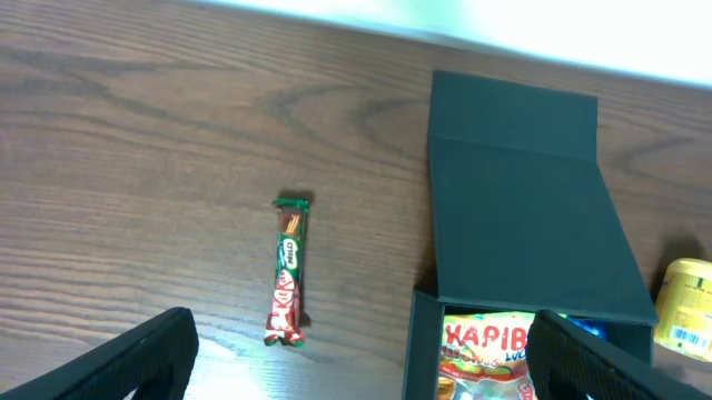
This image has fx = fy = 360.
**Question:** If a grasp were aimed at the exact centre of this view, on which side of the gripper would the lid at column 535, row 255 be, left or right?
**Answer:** right

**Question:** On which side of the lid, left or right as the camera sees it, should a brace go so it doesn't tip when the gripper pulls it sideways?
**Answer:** left

